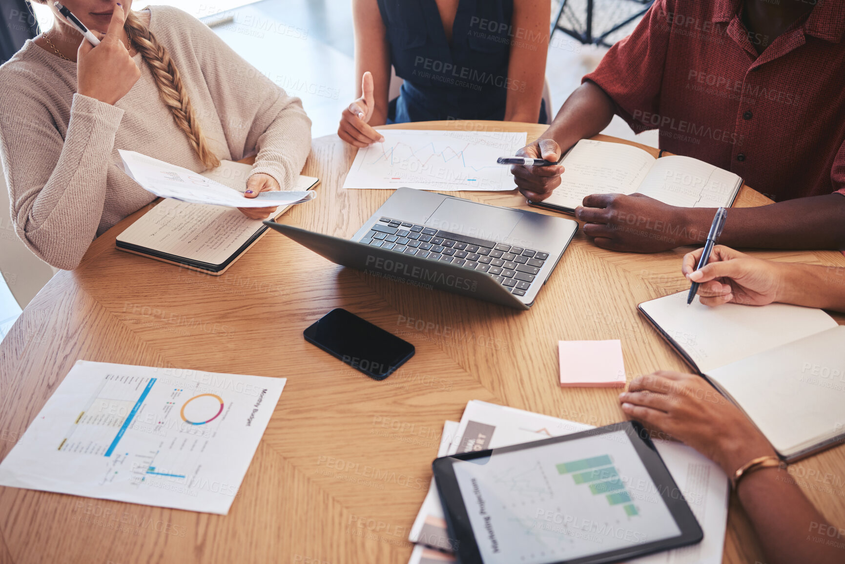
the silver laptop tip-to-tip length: 37 cm
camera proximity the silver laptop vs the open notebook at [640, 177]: the silver laptop
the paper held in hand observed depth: 80 cm
